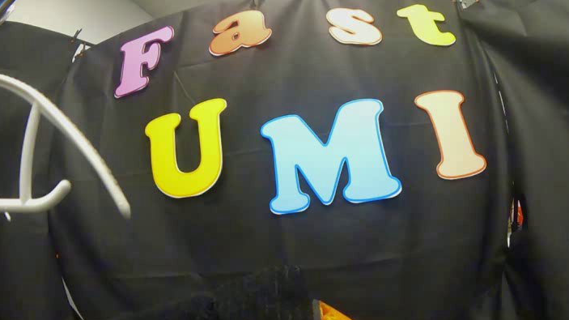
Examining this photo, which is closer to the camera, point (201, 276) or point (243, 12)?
point (201, 276)

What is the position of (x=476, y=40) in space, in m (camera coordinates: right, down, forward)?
(0.711, -0.567, 0.703)

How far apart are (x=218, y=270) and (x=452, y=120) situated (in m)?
0.861

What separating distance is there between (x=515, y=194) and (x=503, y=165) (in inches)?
4.39

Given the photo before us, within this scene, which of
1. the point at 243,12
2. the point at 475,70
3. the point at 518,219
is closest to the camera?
the point at 518,219

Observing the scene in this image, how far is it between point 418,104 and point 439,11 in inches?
22.86

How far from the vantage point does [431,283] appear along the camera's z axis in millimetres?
572

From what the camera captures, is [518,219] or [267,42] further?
[267,42]

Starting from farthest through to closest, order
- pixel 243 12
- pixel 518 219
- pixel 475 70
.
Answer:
pixel 243 12 → pixel 475 70 → pixel 518 219

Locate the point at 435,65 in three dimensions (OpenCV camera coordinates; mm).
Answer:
(487, -380, 710)

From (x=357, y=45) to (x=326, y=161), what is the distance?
0.460 metres

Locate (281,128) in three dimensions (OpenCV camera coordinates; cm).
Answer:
(-1.0, -10.4, 74.5)

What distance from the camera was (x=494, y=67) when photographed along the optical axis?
2.123 ft

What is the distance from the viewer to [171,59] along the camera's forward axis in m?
0.857

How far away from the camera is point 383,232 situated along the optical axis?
2.075ft

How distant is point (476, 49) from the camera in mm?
699

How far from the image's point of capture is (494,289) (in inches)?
20.67

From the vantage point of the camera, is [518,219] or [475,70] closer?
[518,219]

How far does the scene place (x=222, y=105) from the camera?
0.783 metres

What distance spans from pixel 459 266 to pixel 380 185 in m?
0.374

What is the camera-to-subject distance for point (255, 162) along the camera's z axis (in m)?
0.729

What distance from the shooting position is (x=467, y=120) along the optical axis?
25.82 inches

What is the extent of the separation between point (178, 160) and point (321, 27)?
69.0 cm
